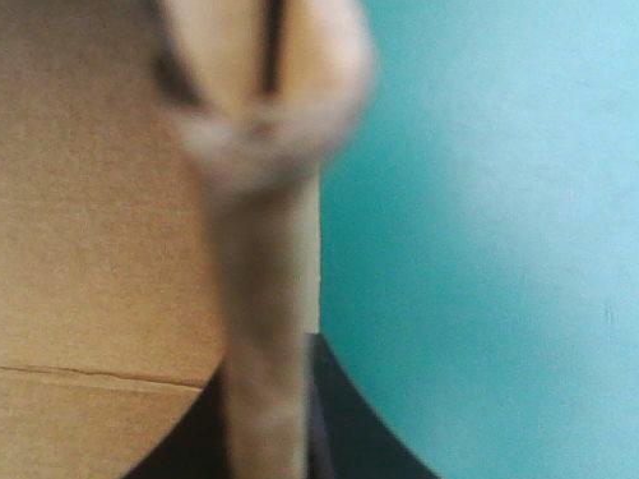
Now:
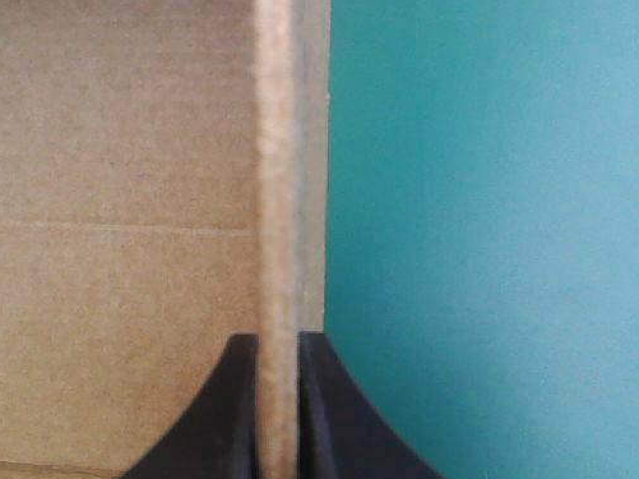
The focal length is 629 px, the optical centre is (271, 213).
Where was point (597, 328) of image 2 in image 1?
out of view
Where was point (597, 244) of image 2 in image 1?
out of view
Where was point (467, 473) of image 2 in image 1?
[570, 311]
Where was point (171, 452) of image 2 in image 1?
on the gripper
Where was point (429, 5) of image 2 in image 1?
out of view
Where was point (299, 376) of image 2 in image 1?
on the gripper
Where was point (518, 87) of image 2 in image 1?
out of view
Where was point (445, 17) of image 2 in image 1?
out of view
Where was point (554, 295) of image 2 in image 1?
out of view
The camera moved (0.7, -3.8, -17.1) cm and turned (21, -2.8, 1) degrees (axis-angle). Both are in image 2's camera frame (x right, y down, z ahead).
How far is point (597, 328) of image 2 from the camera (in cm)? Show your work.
In image 1: out of view, so can't triangulate
Depth ≈ 37.4 cm
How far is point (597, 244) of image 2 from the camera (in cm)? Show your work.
In image 1: out of view, so can't triangulate
Depth ≈ 39.2 cm
